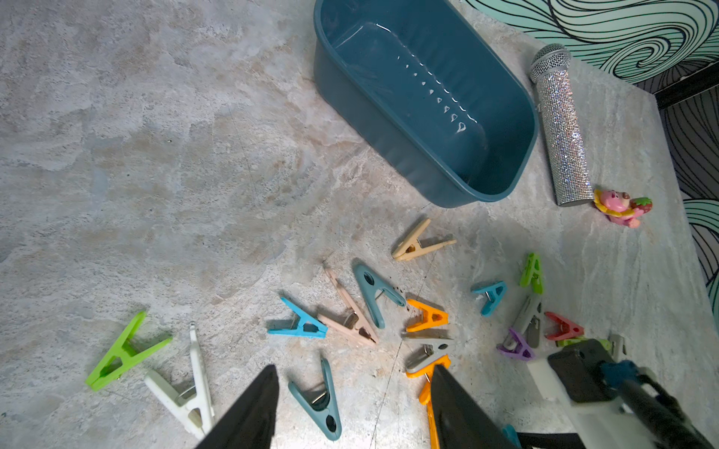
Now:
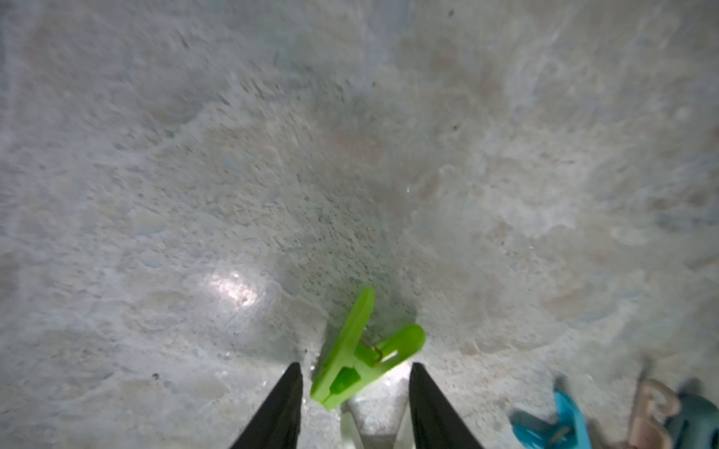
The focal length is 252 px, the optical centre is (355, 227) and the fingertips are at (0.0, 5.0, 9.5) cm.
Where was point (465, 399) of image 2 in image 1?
[231, 329]
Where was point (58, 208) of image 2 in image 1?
out of view
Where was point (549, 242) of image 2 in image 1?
[227, 233]
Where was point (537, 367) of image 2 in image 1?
[264, 292]
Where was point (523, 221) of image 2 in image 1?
[208, 230]
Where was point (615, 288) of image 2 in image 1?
[277, 237]
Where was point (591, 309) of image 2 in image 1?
[272, 251]
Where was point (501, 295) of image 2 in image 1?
[218, 266]
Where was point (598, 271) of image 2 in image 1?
[263, 234]
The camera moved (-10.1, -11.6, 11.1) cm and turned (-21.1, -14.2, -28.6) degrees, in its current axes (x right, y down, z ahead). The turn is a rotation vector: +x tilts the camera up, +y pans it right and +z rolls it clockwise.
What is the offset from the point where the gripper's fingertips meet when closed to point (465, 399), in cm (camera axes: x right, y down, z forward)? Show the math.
Same point in image 1: (231, 329)
Lens distortion: small
Without the rotation = (231, 329) rotated by (21.1, 14.2, 28.6) degrees = (295, 182)
Shift in y = 182 - 399 = -217 px
Pixels from centre = 182 - 227 = -45 px
Depth = (focal length * move down - pixels from centre * move ahead) / shift = (252 * (-11.6) - (-45) * 11.1) / (-217) = (-2923.2 - (-499.5)) / (-217) = -2423.7 / (-217) = 11.2 cm
Right of the camera: about 4.9 cm
Down from the camera: about 7.1 cm
From the fingertips = (right, down, depth) - fingertips = (4.9, 7.1, 11.2) - (0.0, 5.0, 9.5) = (4.9, 2.1, 1.7) cm
Is that point where the fingertips would close? no
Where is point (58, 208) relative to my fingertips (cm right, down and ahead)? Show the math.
Same point in image 1: out of view, so can't triangulate
Depth: about 8.0 cm
Right of the camera = (x - centre x) * depth / focal length = (58 - 355) * 8.0 / 252 = -9.4 cm
Down from the camera = (y - centre y) * depth / focal length = (208 - 227) * 8.0 / 252 = -0.6 cm
From the fingertips = (right, down, depth) - fingertips = (-9.4, -0.6, 8.0) - (0.0, 5.0, 9.5) = (-9.4, -5.6, -1.5) cm
Is that point where the fingertips would close? no
